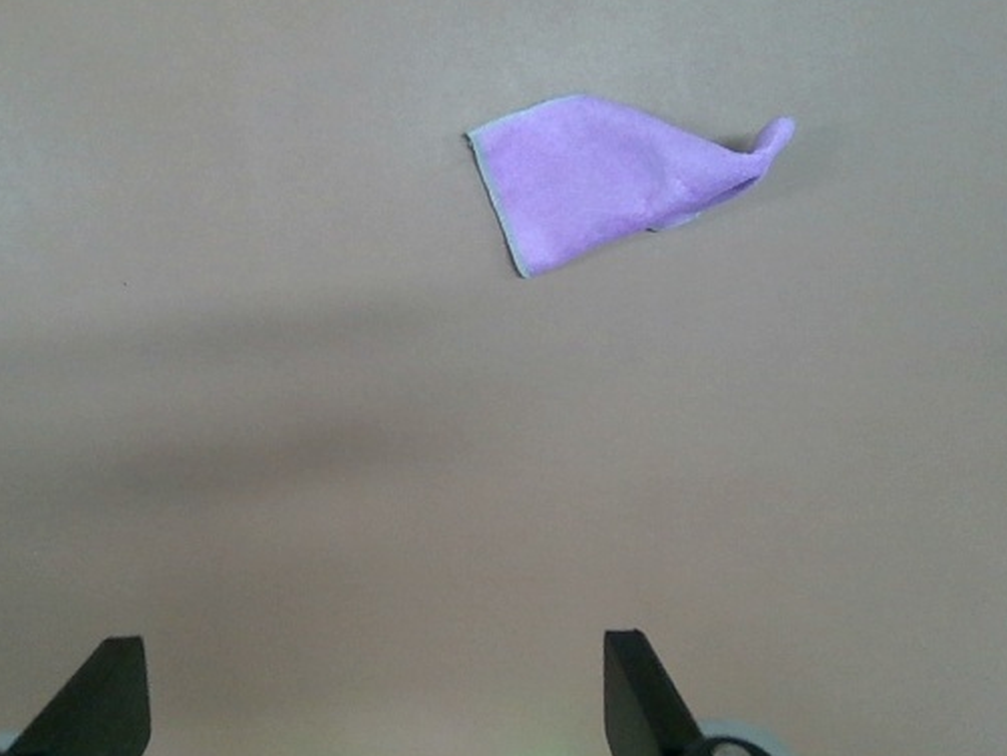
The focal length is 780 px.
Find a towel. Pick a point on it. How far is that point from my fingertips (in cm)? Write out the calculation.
Where the fingertips would meet: pixel (379, 644), depth ~ 16.4 cm
Towel: pixel (606, 181), depth ~ 58.3 cm
Forward = object depth - fingertip depth = 58.3 - 16.4 = 41.9 cm
Right of the fingertips ~ 14.3 cm
Down from the fingertips ~ -19.6 cm
Straight-line distance = sqrt(forward**2 + right**2 + down**2) = sqrt(41.9**2 + 14.3**2 + (-19.6)**2) = 48.4 cm
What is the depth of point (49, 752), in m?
0.113
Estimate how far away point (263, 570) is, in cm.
66.2
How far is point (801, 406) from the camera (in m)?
0.628
